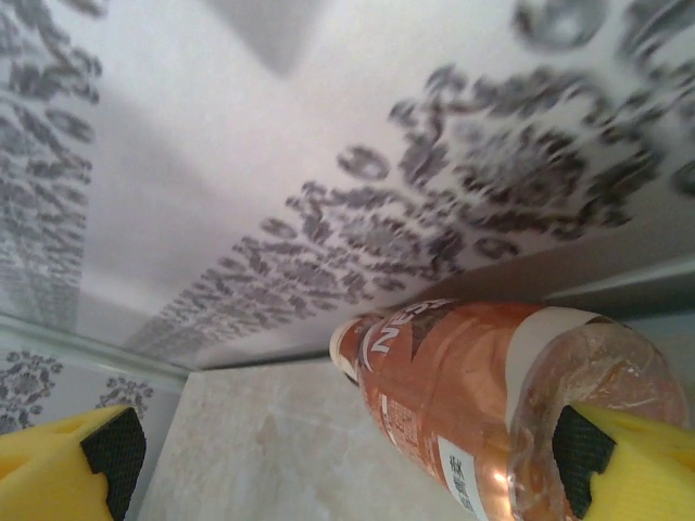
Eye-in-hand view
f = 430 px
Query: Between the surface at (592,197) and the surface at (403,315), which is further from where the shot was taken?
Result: surface at (403,315)
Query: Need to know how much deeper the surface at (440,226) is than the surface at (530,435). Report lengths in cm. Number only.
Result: 4.3
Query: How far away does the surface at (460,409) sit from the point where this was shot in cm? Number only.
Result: 11.1
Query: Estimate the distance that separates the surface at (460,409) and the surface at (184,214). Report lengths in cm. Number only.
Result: 13.1
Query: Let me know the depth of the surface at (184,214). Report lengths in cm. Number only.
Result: 17.7
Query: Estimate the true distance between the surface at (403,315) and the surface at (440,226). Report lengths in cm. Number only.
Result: 4.0
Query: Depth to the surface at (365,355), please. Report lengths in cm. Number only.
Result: 16.8
